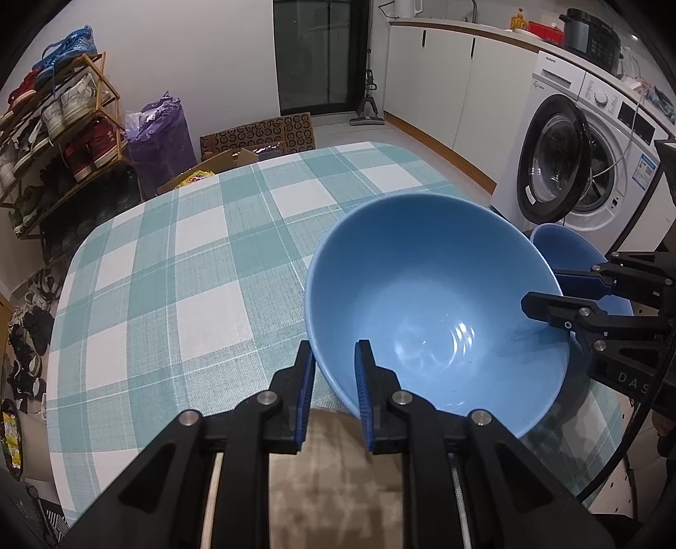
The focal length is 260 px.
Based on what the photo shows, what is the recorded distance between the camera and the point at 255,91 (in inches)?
32.51

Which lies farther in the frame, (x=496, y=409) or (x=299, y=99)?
(x=299, y=99)

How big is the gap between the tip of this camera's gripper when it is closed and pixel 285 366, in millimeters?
98

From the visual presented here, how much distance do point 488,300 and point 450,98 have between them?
1.482 m

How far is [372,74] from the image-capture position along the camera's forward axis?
1409 millimetres

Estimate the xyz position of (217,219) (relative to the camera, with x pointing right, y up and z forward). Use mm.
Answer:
(-165, 86, 328)

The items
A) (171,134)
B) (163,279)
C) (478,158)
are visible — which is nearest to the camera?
(163,279)

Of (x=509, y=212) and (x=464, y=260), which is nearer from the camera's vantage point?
(x=464, y=260)

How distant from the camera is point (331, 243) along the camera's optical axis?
0.155 metres

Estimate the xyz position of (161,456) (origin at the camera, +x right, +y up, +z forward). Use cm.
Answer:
(-4.8, -4.8, 4.6)

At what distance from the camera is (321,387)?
0.658 feet

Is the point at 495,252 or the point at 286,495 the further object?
the point at 495,252

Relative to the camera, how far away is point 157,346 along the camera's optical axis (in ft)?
0.697

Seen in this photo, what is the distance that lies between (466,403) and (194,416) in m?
0.167

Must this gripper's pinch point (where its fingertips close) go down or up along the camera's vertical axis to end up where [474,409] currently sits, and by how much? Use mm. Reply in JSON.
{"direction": "down", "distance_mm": 51}

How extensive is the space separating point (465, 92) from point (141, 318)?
5.158 feet

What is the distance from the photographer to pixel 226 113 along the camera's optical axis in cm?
84.5

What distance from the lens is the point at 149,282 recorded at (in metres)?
0.261

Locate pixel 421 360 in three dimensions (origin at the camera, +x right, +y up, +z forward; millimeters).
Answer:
(66, -62, 188)

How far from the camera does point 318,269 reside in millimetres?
144

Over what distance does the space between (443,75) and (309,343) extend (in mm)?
1636

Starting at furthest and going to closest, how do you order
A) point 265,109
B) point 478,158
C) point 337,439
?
1. point 478,158
2. point 265,109
3. point 337,439

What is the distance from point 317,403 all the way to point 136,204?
96.8 cm

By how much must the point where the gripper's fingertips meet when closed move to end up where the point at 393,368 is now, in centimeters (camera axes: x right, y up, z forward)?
(4.3, -3.1, 5.3)

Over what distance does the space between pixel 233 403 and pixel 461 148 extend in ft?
5.101

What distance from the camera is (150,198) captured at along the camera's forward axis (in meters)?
0.692

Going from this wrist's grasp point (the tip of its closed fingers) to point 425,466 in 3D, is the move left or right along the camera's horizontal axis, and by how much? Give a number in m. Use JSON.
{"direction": "right", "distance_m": 0.022}
